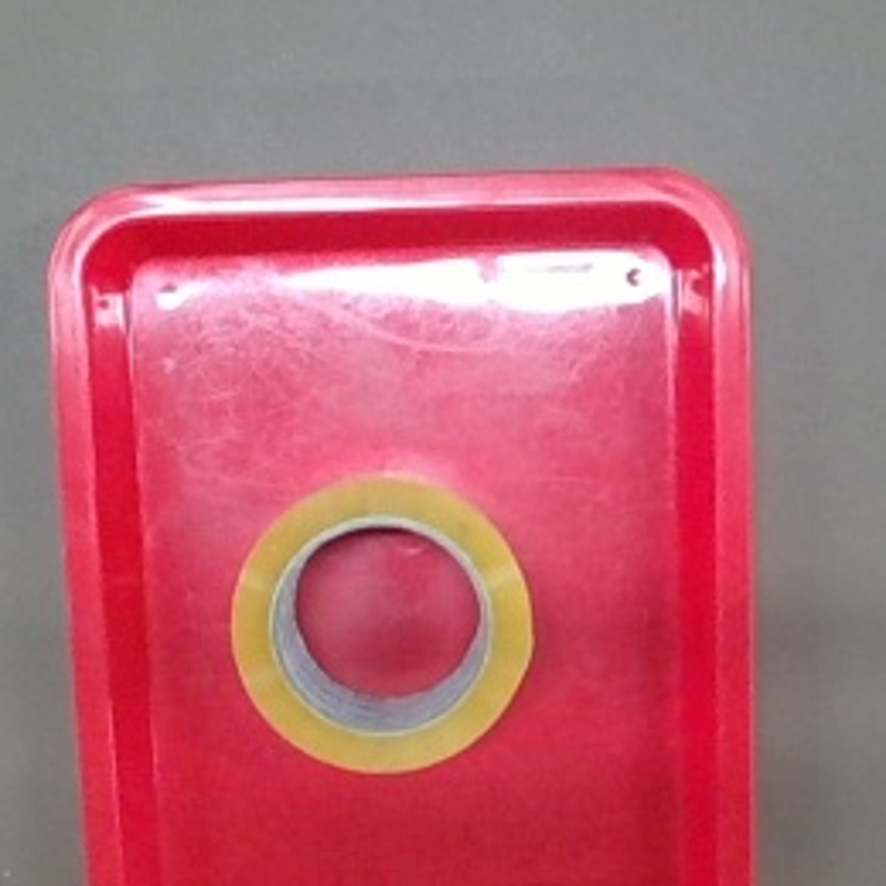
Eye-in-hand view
Real dimensions only: which is smaller, the plain red tray at (506, 339) or the tape? The tape
If the tape at (362, 730) marks the destination, how far should the plain red tray at (506, 339) travel left/right, up/down and forward/back as the camera sees it? [centimetres] Left 5.5 cm, down 15.2 cm and back 3.2 cm
